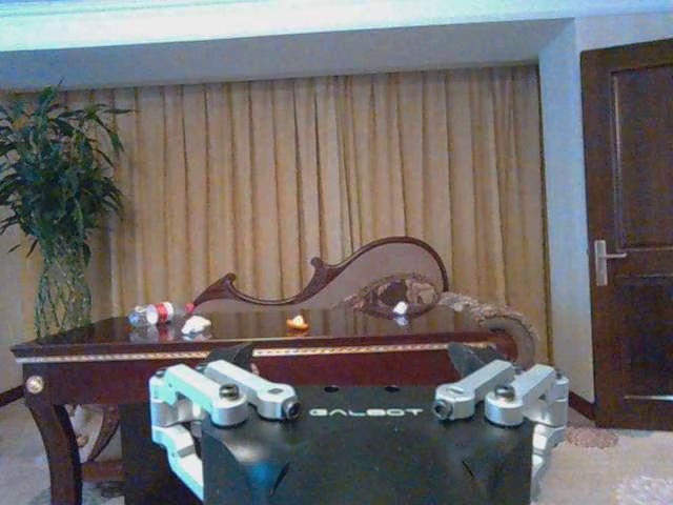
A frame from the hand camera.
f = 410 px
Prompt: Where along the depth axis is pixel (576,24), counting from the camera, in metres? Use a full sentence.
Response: From where the picture was taken, pixel (576,24) is about 2.30 metres away.

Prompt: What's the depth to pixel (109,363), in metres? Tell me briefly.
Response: The camera's distance to pixel (109,363) comes out to 1.02 metres.

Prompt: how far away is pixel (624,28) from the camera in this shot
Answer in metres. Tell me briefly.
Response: The z-distance from the camera to pixel (624,28) is 2.29 metres.

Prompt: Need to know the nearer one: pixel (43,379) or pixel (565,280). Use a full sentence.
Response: From the camera's viewpoint, the closer of pixel (43,379) and pixel (565,280) is pixel (43,379).

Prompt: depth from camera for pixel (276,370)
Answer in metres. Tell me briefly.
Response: Along the camera's viewing axis, pixel (276,370) is 1.01 metres out.

